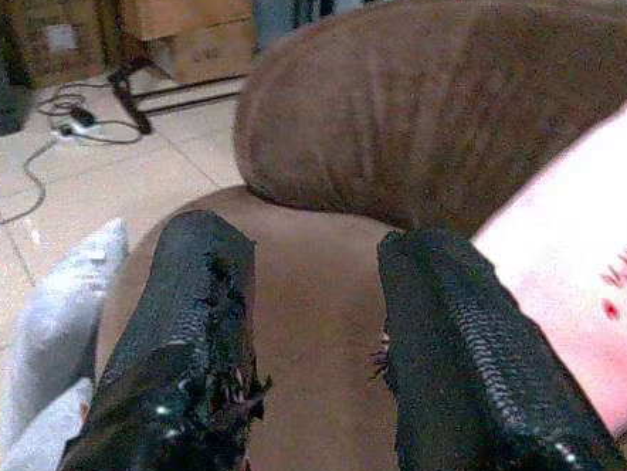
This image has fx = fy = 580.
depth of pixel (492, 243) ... 22 in
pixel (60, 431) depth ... 27 in
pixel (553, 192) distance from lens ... 21 in
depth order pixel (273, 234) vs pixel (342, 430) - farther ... pixel (273, 234)
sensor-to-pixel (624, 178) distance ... 19 in
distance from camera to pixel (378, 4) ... 34 in
